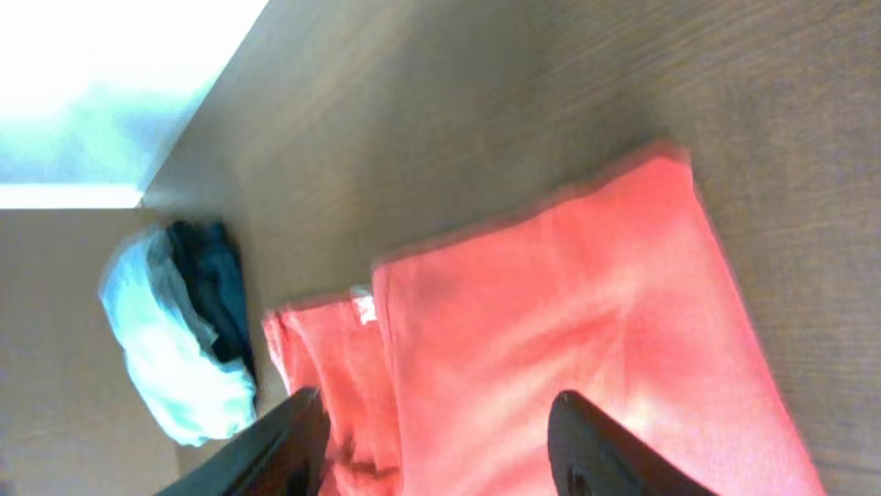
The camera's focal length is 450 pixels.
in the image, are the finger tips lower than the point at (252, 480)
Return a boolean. False
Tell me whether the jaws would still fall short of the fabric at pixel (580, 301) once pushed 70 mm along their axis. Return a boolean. True
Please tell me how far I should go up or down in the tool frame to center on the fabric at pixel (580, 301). Down 45 mm
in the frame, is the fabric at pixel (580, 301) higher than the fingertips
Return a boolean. True
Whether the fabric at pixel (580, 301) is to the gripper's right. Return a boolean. True
